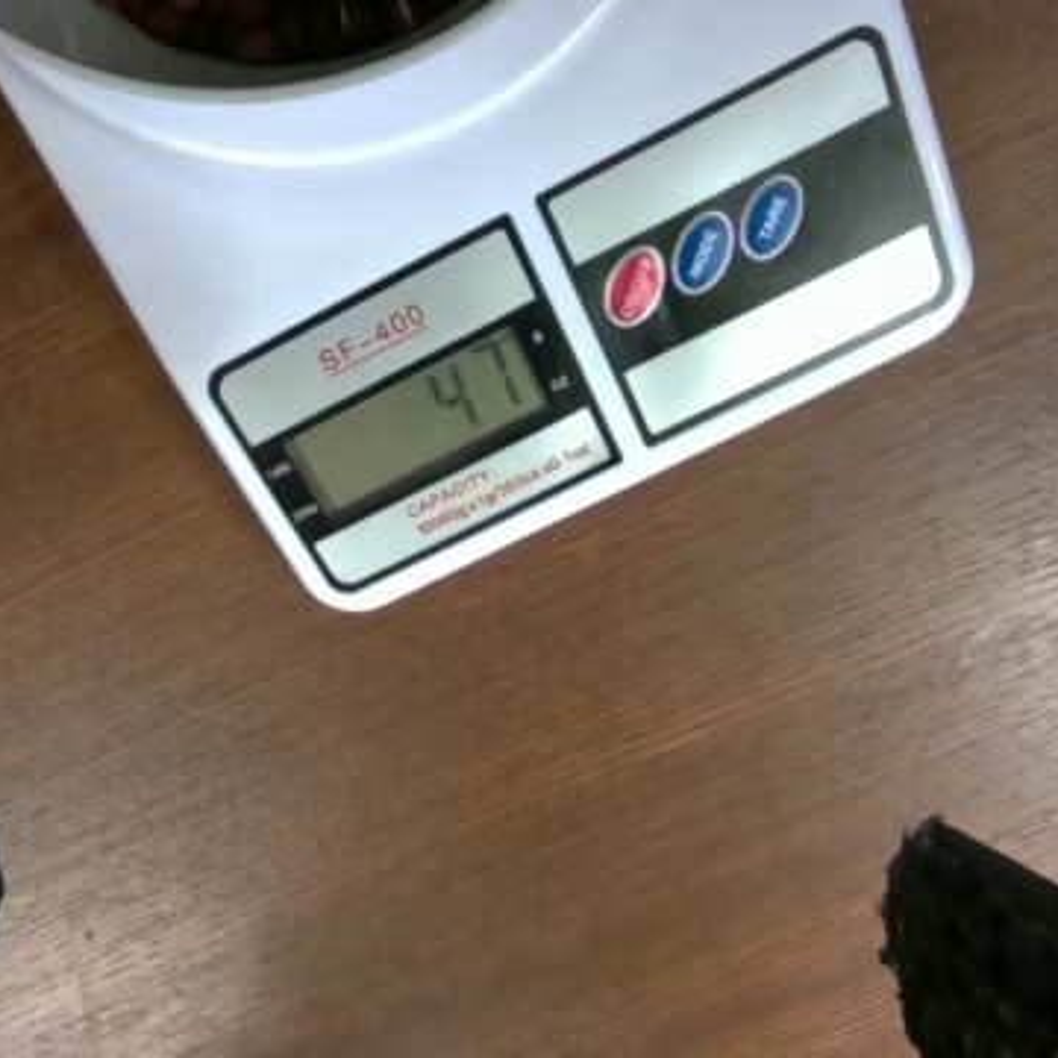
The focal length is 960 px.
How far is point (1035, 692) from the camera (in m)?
0.231
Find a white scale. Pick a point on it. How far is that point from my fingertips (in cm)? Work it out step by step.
Where the fingertips would meet: pixel (451, 870), depth ≈ 9.5 cm
White scale: pixel (506, 254), depth ≈ 18.4 cm
Forward = object depth - fingertip depth = 18.4 - 9.5 = 8.9 cm
Right of the fingertips ≈ 1.0 cm
Down from the fingertips ≈ -8.7 cm
Straight-line distance = √(forward² + right² + down²) = √(8.9² + 1.0² + (-8.7)²) = 12.5 cm
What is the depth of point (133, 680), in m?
0.233
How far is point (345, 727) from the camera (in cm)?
23.6
